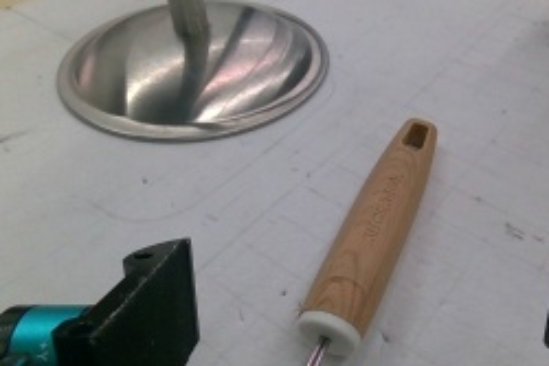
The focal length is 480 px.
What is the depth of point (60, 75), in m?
0.25
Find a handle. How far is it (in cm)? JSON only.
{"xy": [350, 286], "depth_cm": 14.9}
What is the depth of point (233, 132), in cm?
22.8
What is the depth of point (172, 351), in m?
0.09
